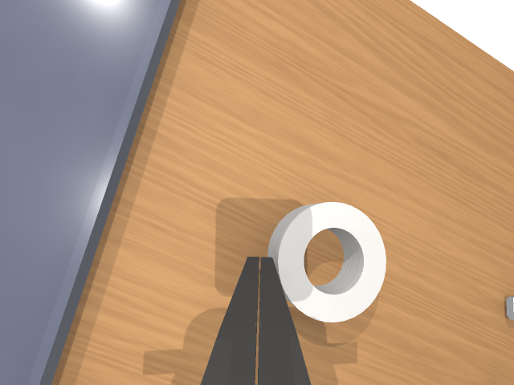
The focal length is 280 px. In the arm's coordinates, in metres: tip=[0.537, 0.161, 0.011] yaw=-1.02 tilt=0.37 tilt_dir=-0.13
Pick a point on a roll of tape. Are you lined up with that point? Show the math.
Roll of tape: pixel (354, 269)
Going straight down, the gripper lands at: (256, 262)
Offset right in the image: about 0.049 m
Offset up in the image: about -0.002 m
Image right, in the arm's axes = (cos(yaw), sin(yaw)) = (cos(-1.02), sin(-1.02)) = (0.523, -0.852)
Image up, in the arm's axes = (-sin(yaw), cos(yaw)) = (0.852, 0.523)
Move = offset right * image right + offset up * image up = 0.049 * (0.523, -0.852) + (-0.002) * (0.852, 0.523) = (0.024, -0.043) m
New position = tip + move = (0.537, 0.161) + (0.024, -0.043) = (0.561, 0.118) m
Distance to move = sqrt(0.024^2 + (-0.043)^2) = 0.049 m
Lined up (within 0.02 m)? 0.049 >= 0.02, so no
